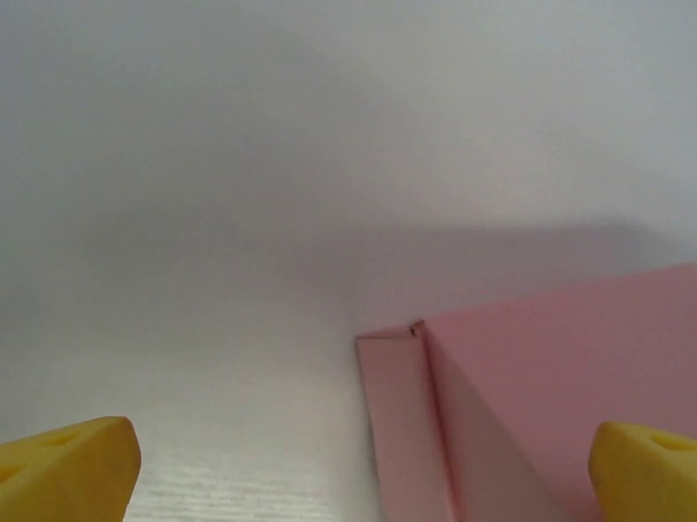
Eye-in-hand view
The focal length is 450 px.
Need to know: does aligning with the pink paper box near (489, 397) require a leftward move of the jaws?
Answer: No.
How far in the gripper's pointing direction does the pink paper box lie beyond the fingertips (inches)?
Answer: 1.1 in.
